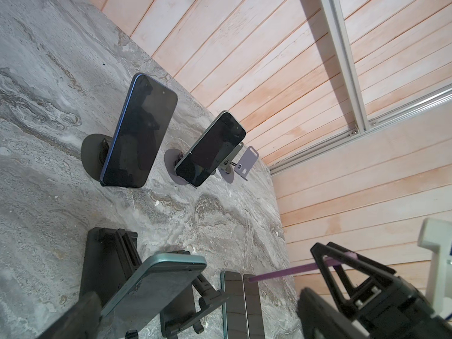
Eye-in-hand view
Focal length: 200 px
Measure the width of the blue phone at [151, 100] from the image. -> The estimated width of the blue phone at [151, 100] is 2.6 inches.
How far apart are the blue phone at [151, 100] and the black folding stand at [179, 315] in real space, point to point? -> The real-world distance between the blue phone at [151, 100] and the black folding stand at [179, 315] is approximately 11.8 inches.
Before I go further, how long is the blue phone at [151, 100]? -> Measured along its longest side, the blue phone at [151, 100] is about 5.5 inches.
Which one is less deep in the scene, the round-based stand at [97, 143] or the blue phone at [151, 100]? -> Of the two, the round-based stand at [97, 143] and the blue phone at [151, 100], the one nearest the camera is the blue phone.
